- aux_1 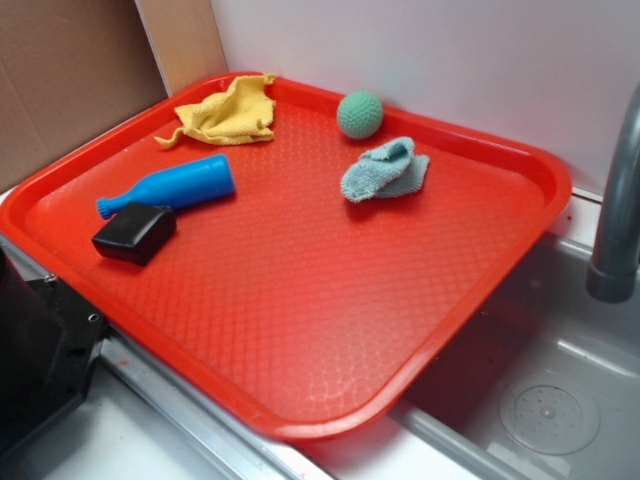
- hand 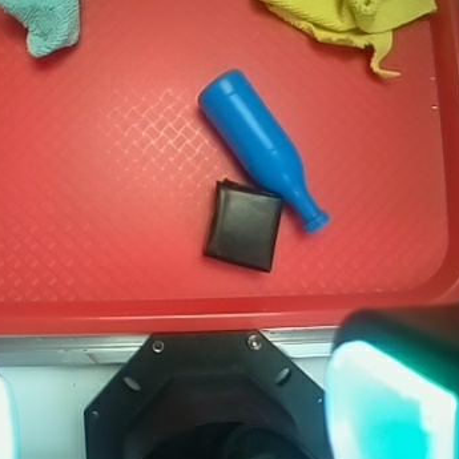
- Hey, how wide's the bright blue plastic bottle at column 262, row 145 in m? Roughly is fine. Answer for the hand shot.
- 0.03m.
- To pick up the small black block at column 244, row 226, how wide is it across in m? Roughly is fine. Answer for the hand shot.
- 0.04m.
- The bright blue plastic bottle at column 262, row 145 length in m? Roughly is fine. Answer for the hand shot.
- 0.11m.
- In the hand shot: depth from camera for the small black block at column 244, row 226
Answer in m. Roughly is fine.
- 0.27m.
